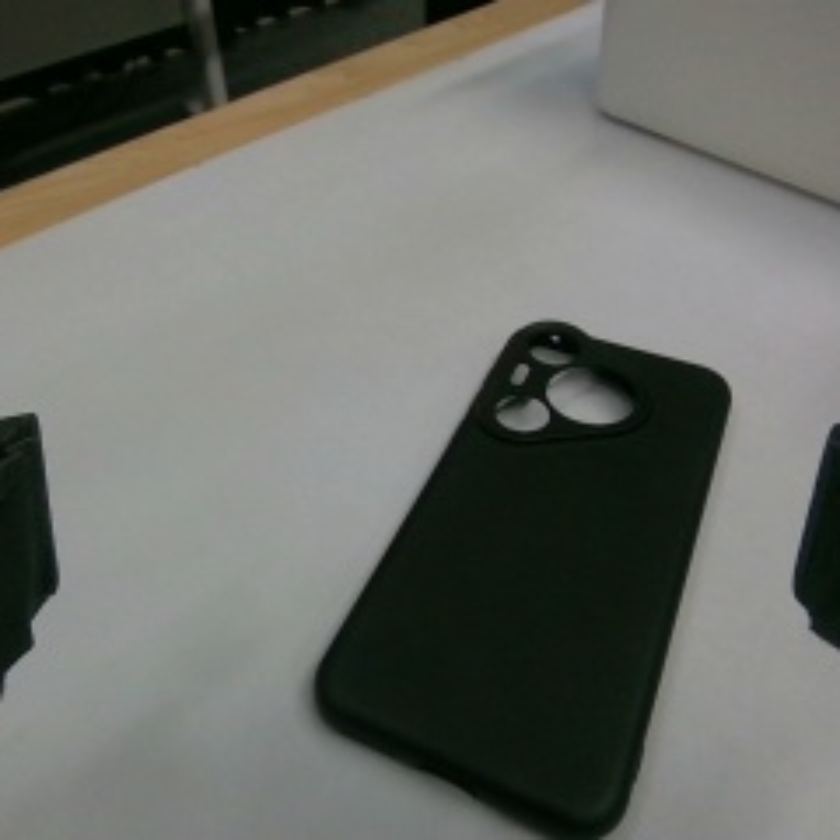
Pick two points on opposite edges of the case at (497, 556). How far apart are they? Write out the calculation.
True size ≈ 7.5 cm
Opposite edges: (400, 526), (673, 613)
Size in pixels = √((673 - 400)² + (613 - 526)²) = 287 px
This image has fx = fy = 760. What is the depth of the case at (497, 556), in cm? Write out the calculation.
Distance = focal length × true size / size in pixels = 760 × 7.5 / 287 = 19.9 cm
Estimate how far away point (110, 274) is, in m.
0.332
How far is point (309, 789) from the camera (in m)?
0.177
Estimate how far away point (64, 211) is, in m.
0.415
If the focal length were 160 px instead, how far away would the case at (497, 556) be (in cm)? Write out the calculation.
Distance = focal length × true size / size in pixels = 160 × 7.5 / 287 = 4.2 cm
